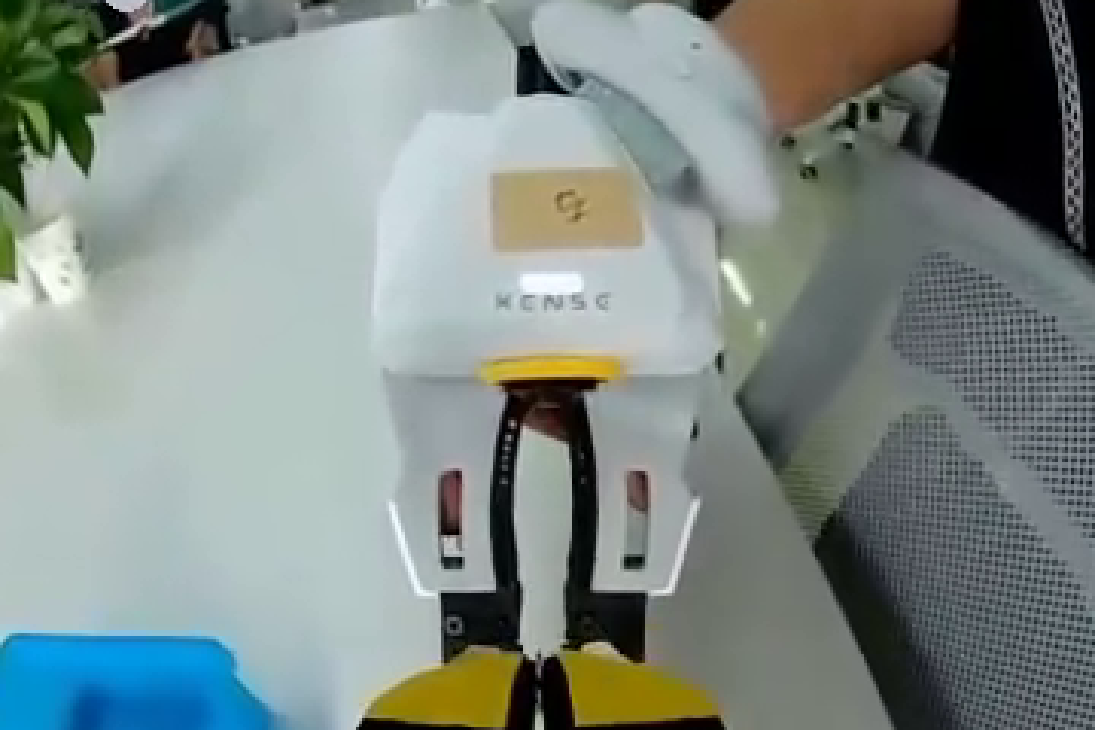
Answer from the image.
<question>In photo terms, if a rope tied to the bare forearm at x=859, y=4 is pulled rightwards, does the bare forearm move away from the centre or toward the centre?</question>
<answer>Away from the centre.</answer>
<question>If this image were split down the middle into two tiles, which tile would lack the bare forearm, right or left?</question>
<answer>Left.</answer>
